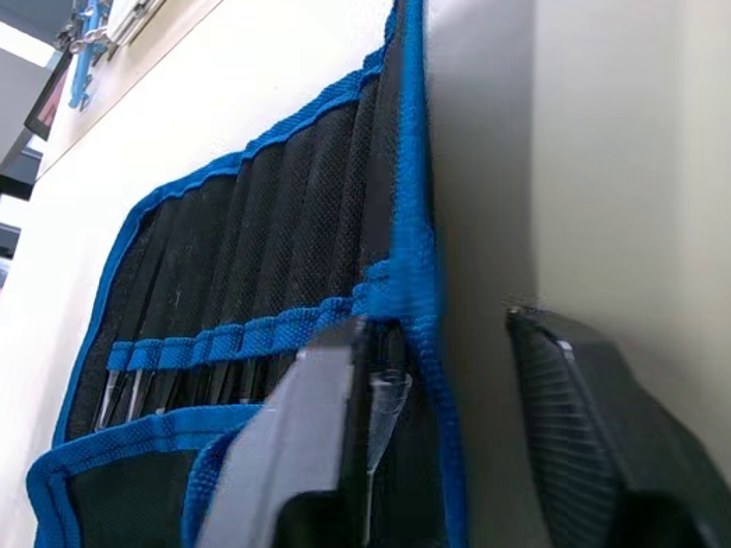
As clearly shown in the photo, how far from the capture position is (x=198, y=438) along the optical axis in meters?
0.148

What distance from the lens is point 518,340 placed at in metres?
0.091

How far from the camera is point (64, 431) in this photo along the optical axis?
0.698 ft

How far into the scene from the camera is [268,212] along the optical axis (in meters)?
0.168

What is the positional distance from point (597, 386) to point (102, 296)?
8.91 inches

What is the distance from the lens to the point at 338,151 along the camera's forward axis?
147 mm

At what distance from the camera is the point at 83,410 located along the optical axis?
20.8 cm

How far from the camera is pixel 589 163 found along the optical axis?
0.099 meters

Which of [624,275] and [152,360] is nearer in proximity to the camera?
[624,275]

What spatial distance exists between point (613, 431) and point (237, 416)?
0.099 m

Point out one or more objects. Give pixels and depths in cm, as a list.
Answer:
- blue edge binding (417, 286): 9.7 cm

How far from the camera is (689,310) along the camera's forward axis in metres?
0.080

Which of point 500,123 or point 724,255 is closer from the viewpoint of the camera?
point 724,255

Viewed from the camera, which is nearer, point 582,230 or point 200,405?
point 582,230

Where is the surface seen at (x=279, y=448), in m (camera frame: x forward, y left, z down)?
(0.064, 0.010, 0.020)

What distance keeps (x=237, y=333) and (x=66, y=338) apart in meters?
0.251

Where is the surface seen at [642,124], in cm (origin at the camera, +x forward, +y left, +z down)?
(9.4, -4.8, -2.6)

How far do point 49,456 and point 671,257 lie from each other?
191 mm
